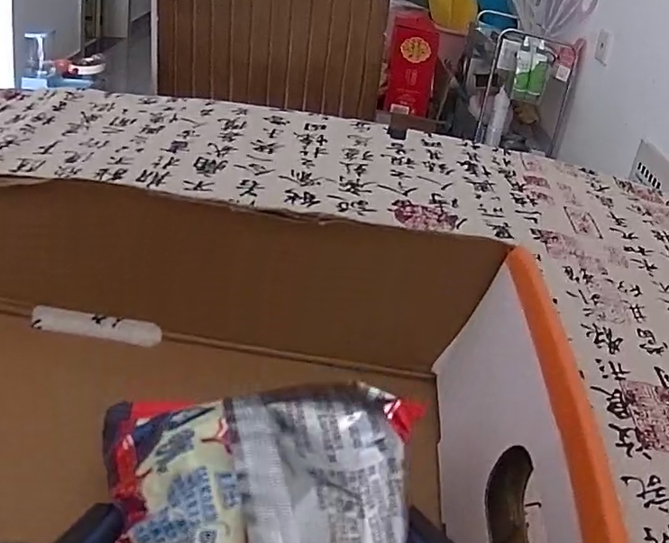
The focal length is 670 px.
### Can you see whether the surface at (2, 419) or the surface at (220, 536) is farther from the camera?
surface at (2, 419)

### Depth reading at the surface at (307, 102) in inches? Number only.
42.9

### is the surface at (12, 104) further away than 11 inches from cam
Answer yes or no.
yes

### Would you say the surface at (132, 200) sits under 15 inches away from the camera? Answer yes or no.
yes

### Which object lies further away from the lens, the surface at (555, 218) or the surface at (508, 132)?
surface at (508, 132)

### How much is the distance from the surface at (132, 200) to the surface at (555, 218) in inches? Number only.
12.5

